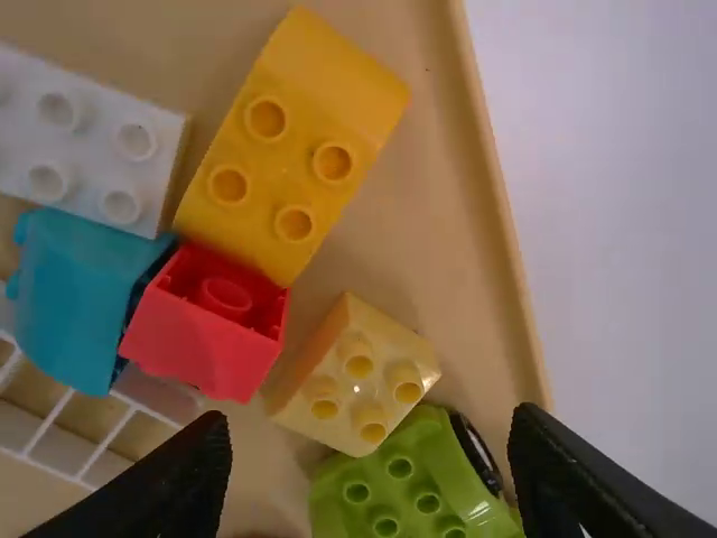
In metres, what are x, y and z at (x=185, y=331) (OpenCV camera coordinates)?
(-0.041, 0.013, 0.097)

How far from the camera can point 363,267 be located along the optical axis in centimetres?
13.1

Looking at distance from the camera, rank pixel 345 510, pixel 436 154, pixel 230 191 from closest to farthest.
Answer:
1. pixel 230 191
2. pixel 436 154
3. pixel 345 510

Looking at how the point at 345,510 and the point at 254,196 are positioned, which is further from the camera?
the point at 345,510

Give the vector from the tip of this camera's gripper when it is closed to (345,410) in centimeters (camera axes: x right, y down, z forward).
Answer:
(-0.7, 0.5, 3.0)

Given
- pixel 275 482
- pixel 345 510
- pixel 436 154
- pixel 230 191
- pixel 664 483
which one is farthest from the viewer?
pixel 664 483

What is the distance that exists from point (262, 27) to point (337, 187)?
0.146 feet

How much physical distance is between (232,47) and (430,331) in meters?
0.10

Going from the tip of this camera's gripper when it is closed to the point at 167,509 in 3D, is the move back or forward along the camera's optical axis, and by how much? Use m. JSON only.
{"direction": "back", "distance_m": 0.028}

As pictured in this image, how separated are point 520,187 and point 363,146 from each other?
0.06 m

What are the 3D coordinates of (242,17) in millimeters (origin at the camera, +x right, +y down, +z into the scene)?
(-30, -61, 103)

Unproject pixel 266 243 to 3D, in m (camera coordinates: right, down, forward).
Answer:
(-0.024, -0.007, 0.103)

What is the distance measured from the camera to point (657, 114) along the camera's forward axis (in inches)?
4.83

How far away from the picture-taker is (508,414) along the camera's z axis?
15.8cm

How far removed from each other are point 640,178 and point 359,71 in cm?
9.2

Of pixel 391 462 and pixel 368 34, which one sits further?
pixel 391 462

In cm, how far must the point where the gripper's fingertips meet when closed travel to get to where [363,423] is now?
3.0

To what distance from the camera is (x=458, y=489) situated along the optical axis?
0.436 feet

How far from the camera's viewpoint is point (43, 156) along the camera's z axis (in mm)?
98

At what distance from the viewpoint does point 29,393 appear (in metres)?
0.13

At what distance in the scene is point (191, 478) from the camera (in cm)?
7.4

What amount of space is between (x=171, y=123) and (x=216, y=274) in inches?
1.44

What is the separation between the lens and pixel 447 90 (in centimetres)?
11.3

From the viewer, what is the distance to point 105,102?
0.320ft

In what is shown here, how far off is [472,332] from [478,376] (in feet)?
0.06

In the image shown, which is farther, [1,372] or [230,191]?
[1,372]

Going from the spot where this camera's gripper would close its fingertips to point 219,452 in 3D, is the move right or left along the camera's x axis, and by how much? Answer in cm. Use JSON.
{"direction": "left", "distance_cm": 3.0}
